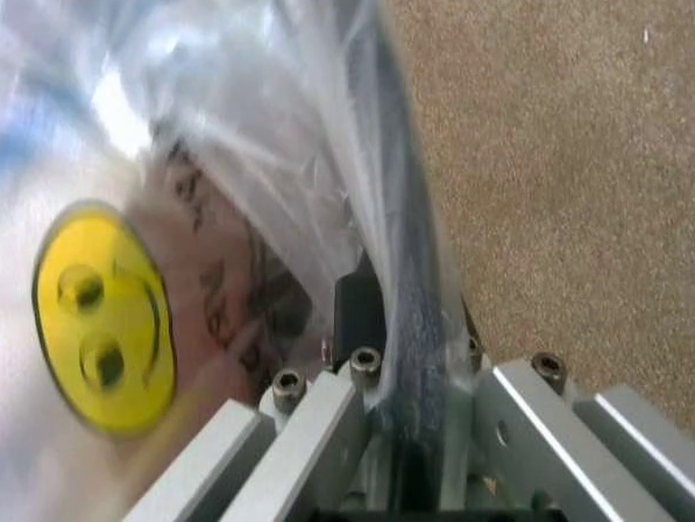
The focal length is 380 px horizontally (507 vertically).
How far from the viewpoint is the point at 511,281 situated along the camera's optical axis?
349mm

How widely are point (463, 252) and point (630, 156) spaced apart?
0.15m

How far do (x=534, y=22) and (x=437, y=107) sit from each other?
0.10m

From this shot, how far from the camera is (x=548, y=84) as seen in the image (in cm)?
34.6

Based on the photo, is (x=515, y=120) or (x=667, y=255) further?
(x=515, y=120)

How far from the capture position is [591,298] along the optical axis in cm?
31.6

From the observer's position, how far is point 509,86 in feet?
1.19

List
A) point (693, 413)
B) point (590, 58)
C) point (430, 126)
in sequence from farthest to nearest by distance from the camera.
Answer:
point (430, 126) > point (590, 58) > point (693, 413)

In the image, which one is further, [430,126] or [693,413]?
[430,126]

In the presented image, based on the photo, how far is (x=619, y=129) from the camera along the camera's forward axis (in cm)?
31.7

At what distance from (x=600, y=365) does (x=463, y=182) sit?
16.8 cm

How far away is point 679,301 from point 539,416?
30.8 centimetres

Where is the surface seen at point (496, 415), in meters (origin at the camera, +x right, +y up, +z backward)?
(0.033, -0.025, -0.083)

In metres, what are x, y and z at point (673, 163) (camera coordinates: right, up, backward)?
(0.257, 0.058, -0.297)

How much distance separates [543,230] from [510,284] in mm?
46

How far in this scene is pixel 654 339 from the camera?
0.29 metres

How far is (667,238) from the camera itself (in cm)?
29.5

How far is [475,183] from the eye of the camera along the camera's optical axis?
372mm

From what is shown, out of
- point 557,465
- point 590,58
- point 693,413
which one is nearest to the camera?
point 557,465

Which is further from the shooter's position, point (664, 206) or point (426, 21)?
point (426, 21)

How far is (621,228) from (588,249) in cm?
2.6

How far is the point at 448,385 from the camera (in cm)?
8.9

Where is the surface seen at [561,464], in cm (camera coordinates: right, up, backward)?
(3.6, -2.6, -6.3)
